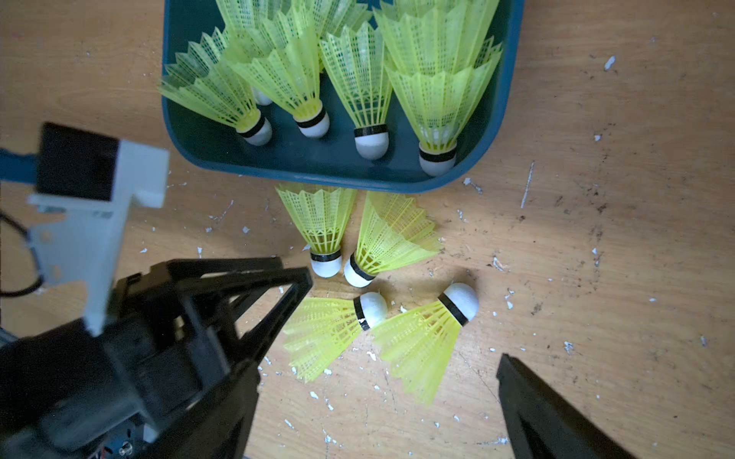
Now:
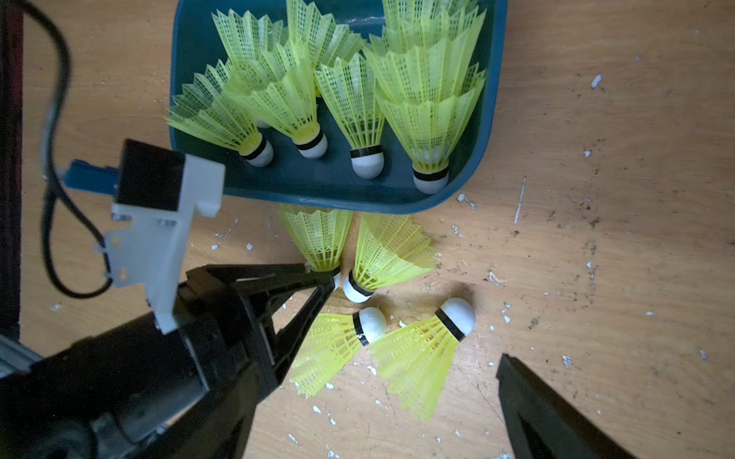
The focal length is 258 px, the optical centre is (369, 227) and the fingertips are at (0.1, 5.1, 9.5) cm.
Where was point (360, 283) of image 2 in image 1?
[362, 267]
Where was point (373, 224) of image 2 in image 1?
[377, 207]
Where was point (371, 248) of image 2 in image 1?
[376, 229]
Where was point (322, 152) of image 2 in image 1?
[324, 131]
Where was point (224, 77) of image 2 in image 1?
[221, 46]
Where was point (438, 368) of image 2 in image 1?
[440, 353]
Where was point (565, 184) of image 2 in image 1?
[574, 169]
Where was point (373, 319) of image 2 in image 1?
[374, 304]
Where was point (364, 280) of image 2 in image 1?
[366, 264]
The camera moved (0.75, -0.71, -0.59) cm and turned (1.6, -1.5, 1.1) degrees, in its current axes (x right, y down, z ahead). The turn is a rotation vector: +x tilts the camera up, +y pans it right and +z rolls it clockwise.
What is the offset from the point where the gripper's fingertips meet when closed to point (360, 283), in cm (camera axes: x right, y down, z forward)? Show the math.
Same point in image 1: (362, 267)
Lens distortion: small
Corrected for the turn = (362, 267) rotated by (-1.6, 1.5, -1.1) degrees = (370, 274)
Disparity in x = 370 - 360 = 10 px
Pixels from centre = 370 - 369 = 1 px
Depth = (focal length * move right - pixels from centre * move ahead) / disparity = (258 * 0.75 - 1 * (-0.59)) / 10 = (193.5 - (-0.59)) / 10 = 194.09 / 10 = 19.4 cm
Right of the camera ≈ -0.7 cm
Down from the camera ≈ 4.0 cm
From the fingertips = (right, down, depth) - fingertips = (-0.7, 4.0, 19.4) - (0.1, 5.1, 9.5) = (-0.8, -1.1, 9.9) cm
Between the fingers? no
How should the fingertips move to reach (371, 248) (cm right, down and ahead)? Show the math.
Same point in image 1: (376, 229)
Lens distortion: small, but non-square pixels can throw off triangulation
Depth ≈ 18.0 cm
Right of the camera ≈ 0.1 cm
Down from the camera ≈ 1.3 cm
From the fingertips = (right, down, depth) - fingertips = (0.1, 1.3, 18.0) - (0.1, 5.1, 9.5) = (0.0, -3.8, 8.5) cm
Between the fingers? no
